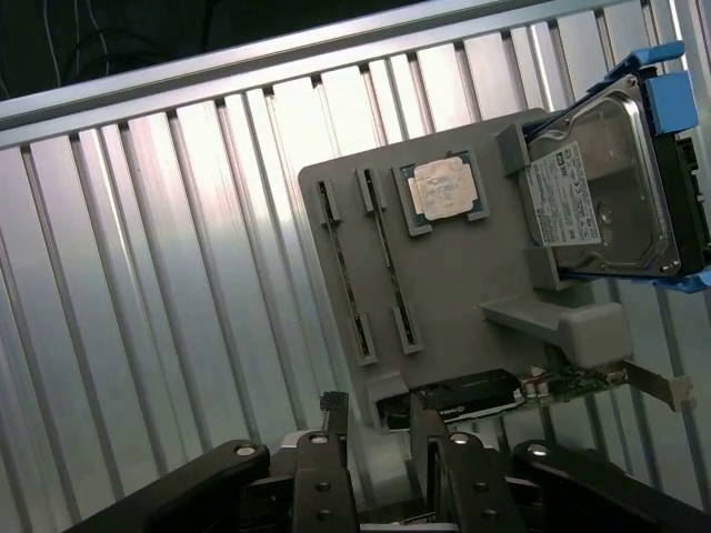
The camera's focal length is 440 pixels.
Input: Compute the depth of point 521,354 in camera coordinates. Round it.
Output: About 35 centimetres.
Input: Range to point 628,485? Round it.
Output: About 9 centimetres.
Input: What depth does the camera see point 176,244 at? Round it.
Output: About 35 centimetres.
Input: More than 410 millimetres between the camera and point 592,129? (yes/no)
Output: No.
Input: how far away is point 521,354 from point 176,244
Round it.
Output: About 29 centimetres.
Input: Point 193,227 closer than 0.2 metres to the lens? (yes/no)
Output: No.
